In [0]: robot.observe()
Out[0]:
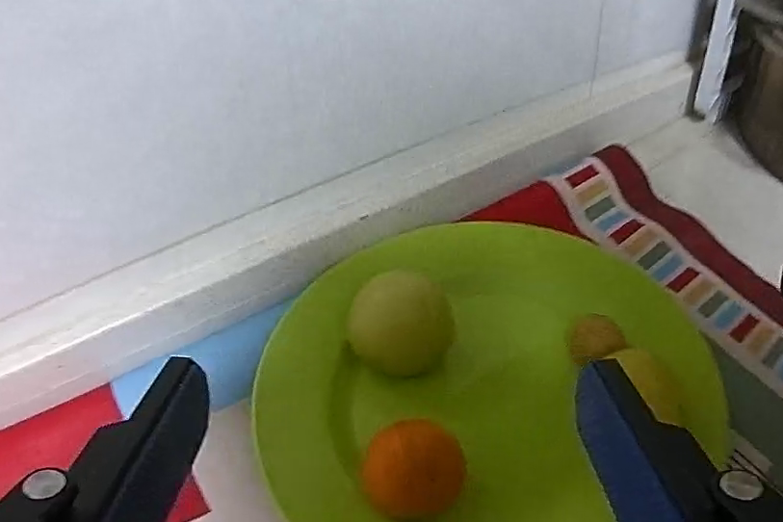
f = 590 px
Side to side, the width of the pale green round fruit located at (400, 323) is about 5.0 cm.
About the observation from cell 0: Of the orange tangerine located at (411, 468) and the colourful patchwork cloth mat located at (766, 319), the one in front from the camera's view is the orange tangerine.
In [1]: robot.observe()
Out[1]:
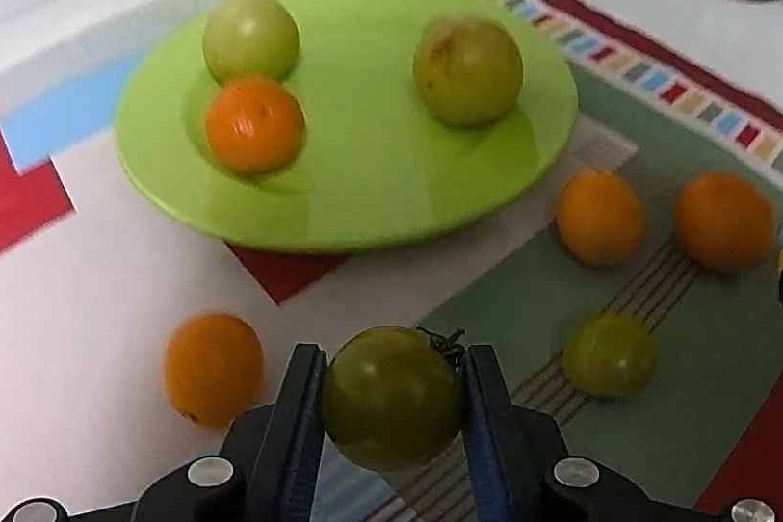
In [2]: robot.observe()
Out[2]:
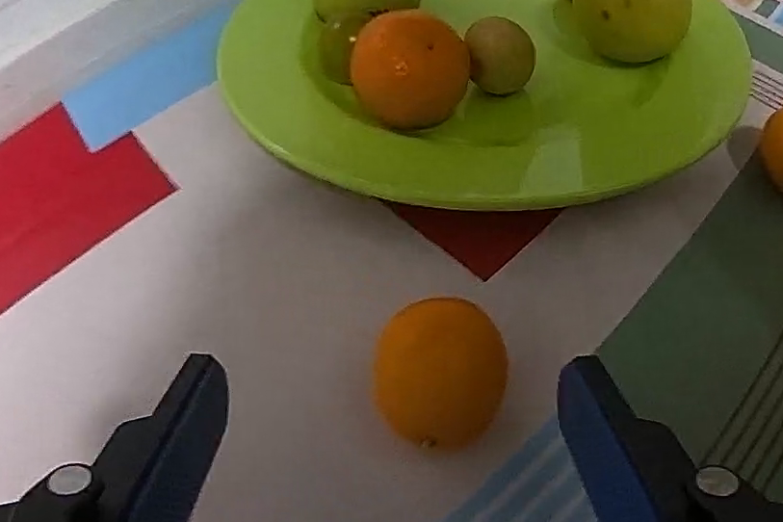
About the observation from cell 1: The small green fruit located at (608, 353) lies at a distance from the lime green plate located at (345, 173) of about 13.2 cm.
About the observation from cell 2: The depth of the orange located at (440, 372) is 12.2 cm.
